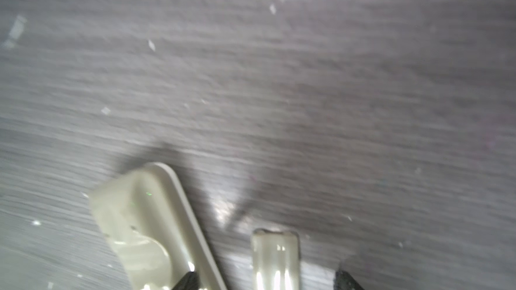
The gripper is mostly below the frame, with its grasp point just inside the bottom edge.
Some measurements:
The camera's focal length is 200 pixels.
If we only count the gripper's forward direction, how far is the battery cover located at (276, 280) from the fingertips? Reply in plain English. The battery cover located at (276, 280) lies ahead of the gripper tips, along the gripper axis, by 5 mm.
